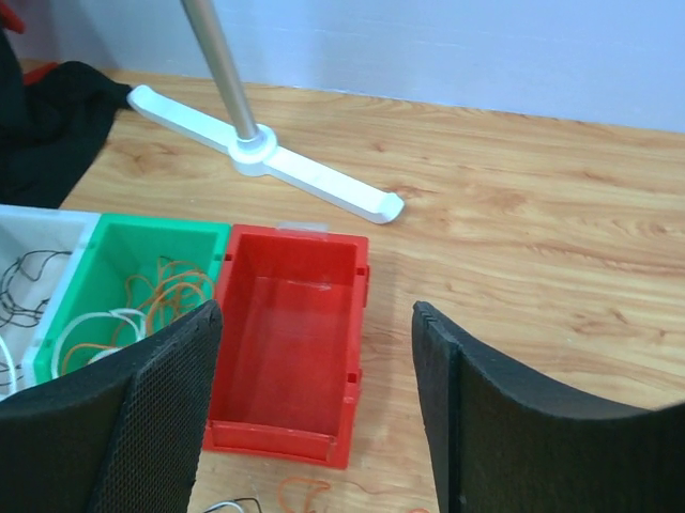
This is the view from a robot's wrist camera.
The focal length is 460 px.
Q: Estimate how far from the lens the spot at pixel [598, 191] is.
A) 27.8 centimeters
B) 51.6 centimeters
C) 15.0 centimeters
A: B) 51.6 centimeters
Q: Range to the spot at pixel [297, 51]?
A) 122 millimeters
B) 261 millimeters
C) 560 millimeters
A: C) 560 millimeters
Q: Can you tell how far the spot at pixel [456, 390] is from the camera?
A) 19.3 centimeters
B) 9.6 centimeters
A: B) 9.6 centimeters
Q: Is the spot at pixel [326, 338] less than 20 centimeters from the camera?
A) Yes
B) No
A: B) No
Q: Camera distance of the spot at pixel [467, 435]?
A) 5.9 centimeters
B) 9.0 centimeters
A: B) 9.0 centimeters
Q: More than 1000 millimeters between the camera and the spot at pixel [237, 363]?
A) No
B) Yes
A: A) No
